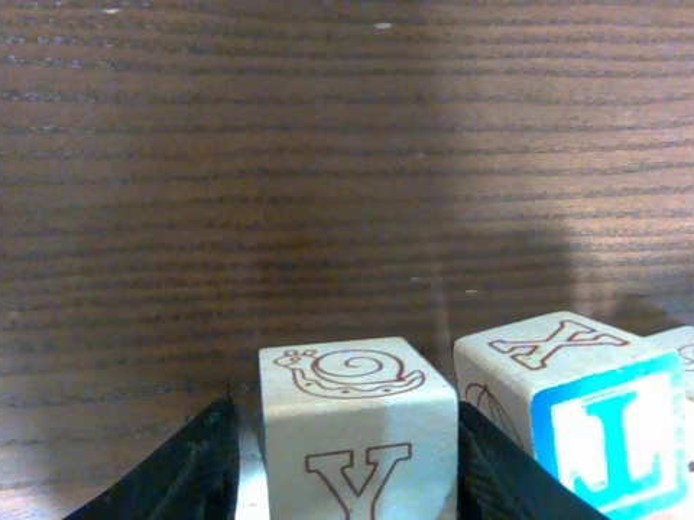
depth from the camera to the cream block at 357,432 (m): 0.074
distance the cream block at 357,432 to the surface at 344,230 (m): 0.040
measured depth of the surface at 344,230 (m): 0.096
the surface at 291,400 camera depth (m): 0.074
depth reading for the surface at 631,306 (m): 0.113
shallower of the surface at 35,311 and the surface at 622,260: surface at 35,311
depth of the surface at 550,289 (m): 0.108
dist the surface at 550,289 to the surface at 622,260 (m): 0.020
